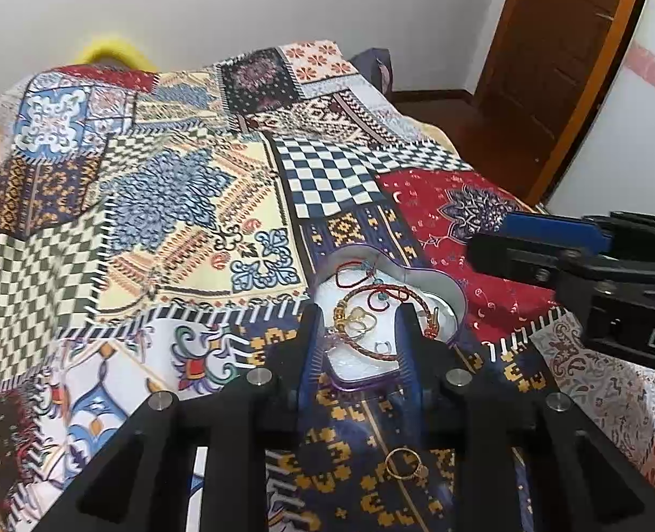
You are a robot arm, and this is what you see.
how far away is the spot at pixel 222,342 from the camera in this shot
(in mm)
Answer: 210 millimeters
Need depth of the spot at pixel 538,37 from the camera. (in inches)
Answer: 45.9 inches
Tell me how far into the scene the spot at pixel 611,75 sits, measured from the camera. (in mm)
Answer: 627 millimeters
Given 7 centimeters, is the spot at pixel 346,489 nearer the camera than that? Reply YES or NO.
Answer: NO
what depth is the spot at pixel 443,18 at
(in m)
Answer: 1.350 meters
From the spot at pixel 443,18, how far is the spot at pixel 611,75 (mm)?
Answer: 1080 millimeters
